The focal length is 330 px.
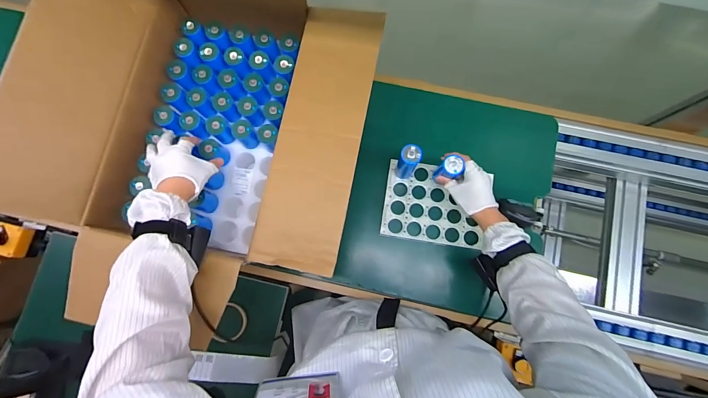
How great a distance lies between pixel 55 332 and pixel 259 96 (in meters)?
0.739

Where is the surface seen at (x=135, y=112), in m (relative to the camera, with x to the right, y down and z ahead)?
(-0.413, -0.163, 0.627)

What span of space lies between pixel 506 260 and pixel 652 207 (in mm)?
1065

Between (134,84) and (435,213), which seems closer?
(134,84)

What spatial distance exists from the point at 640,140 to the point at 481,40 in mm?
1424

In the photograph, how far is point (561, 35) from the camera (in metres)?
1.716

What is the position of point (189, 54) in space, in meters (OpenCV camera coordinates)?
(-0.331, -0.290, 0.667)

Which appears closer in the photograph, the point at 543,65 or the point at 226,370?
the point at 226,370

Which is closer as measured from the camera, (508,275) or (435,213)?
(508,275)

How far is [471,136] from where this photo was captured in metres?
1.006

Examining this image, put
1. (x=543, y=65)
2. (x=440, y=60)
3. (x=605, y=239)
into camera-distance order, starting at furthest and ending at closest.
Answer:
(x=440, y=60) → (x=543, y=65) → (x=605, y=239)

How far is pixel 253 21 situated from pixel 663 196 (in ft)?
4.696

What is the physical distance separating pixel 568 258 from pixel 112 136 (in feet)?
4.577

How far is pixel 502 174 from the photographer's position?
36.59 inches

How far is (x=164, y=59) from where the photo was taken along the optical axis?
2.173ft

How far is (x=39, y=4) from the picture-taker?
19.67 inches

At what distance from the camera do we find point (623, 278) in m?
0.855

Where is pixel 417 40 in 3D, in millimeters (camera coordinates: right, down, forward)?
(441, -1101, 2299)

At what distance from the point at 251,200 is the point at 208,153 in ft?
0.389

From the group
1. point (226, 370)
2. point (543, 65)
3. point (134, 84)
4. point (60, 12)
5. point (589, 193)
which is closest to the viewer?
point (60, 12)

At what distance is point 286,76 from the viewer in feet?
2.161

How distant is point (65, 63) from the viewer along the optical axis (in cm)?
54.7

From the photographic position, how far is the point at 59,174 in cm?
55.9
